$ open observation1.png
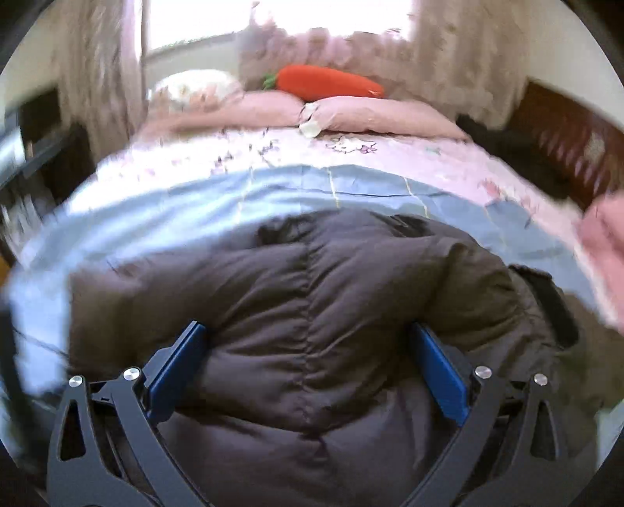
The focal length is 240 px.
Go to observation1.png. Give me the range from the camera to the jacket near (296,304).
The jacket near (296,304) sits about 4.5 inches away.
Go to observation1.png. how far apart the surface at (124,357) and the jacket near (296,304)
About 4.6 inches, straight-line.
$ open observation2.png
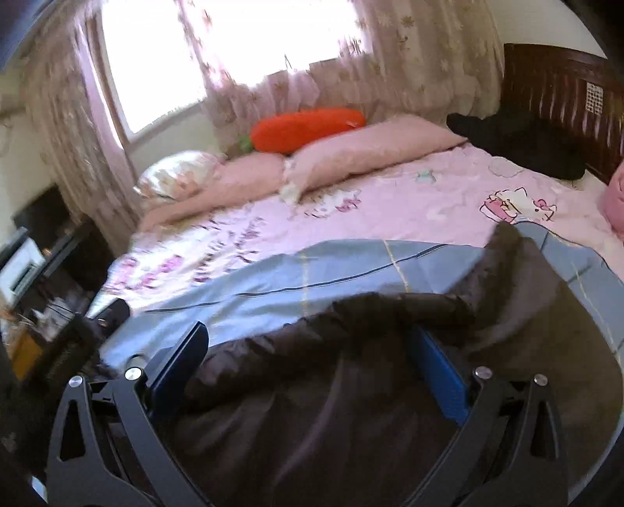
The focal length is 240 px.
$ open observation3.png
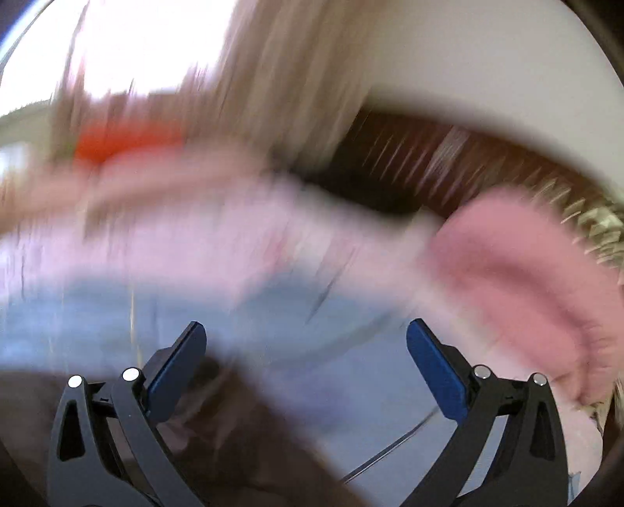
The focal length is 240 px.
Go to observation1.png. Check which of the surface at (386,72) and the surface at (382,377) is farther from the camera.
I'd go with the surface at (386,72).
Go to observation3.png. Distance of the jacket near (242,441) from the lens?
6.5 inches or so.
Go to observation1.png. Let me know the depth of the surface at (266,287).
Roughly 4.6 inches from the viewpoint.
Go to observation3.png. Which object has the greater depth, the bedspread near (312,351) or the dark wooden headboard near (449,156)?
The dark wooden headboard sits farther back.
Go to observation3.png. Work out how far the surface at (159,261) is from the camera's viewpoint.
The surface at (159,261) sits about 14.6 inches away.
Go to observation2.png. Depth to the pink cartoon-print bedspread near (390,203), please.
Looks like 21.1 inches.
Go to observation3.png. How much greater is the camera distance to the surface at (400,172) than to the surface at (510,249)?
The surface at (400,172) is 29.2 inches farther back.
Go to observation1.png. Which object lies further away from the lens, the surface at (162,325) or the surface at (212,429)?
The surface at (162,325).
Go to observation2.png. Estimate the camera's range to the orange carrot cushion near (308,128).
The orange carrot cushion near (308,128) sits about 34.2 inches away.
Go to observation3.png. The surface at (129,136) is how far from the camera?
Its depth is about 25.0 inches.
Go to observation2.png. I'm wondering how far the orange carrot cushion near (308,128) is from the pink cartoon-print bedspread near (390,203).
Best guess: 21.3 inches.
